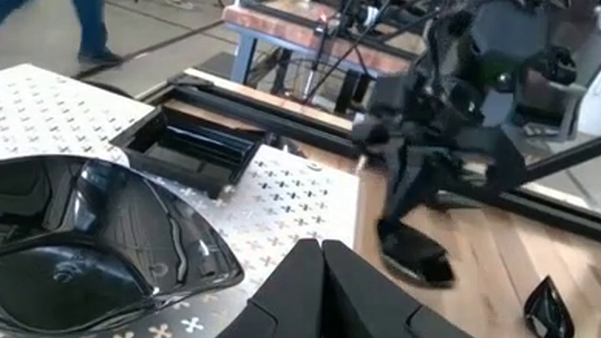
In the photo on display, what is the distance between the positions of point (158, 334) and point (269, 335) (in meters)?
0.11

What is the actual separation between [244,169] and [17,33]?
13.600ft

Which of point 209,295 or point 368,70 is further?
point 368,70

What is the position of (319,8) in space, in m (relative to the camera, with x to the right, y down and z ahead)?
(0.079, -0.713, 2.244)

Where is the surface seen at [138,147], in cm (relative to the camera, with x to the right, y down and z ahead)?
(-8.4, -1.1, 25.6)

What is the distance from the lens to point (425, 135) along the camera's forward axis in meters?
0.48

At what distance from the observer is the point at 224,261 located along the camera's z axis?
0.527 ft

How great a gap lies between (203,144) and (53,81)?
0.12 metres

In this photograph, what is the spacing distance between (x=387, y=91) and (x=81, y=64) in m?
3.44

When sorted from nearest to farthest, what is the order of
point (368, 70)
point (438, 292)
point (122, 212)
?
point (122, 212)
point (438, 292)
point (368, 70)

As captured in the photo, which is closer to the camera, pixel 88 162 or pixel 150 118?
pixel 88 162

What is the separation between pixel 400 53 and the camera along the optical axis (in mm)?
1895

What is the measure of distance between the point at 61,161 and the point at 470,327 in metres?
0.43

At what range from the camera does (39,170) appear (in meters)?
0.18

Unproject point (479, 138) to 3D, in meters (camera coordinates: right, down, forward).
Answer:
(0.156, -0.027, 0.444)

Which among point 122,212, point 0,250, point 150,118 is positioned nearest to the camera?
point 0,250

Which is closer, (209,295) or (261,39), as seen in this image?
(209,295)

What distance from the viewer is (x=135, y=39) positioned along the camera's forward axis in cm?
438.0

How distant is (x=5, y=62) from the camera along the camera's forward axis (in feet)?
10.34

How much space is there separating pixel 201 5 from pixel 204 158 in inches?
251.58

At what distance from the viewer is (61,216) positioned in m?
0.18

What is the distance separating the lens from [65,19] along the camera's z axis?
14.277 feet

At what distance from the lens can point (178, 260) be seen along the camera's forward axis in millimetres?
166
